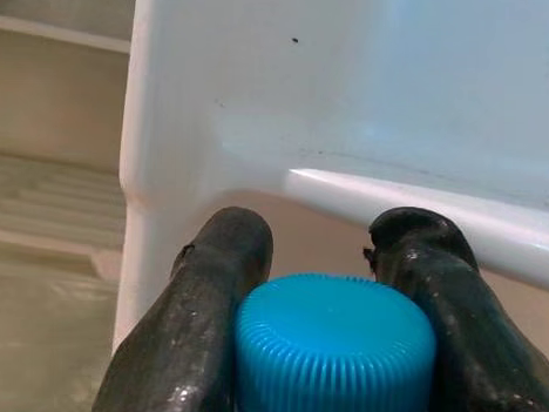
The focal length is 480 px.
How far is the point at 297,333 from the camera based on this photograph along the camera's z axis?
62mm

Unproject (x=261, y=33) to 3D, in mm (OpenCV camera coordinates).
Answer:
(-3, -44, 121)

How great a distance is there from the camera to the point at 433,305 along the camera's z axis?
2.78 inches

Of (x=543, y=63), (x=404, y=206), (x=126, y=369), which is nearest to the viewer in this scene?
(x=126, y=369)

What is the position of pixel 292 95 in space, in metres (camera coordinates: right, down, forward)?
(0.005, -0.030, 0.131)

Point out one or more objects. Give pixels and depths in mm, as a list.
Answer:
- blue cap (331, 367): 58 mm

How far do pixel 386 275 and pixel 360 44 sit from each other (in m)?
0.085

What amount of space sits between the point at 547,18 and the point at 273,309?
124 millimetres

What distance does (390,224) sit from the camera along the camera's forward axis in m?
0.096

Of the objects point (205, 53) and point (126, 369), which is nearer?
point (126, 369)

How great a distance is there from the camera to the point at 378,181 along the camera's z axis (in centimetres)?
10.4

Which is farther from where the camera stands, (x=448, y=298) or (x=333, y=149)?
(x=333, y=149)

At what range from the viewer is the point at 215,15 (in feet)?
0.368

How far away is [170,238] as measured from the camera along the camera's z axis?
0.121 metres

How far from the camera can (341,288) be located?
75 mm

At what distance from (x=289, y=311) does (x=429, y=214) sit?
41mm

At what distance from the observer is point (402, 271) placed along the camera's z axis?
8.5cm
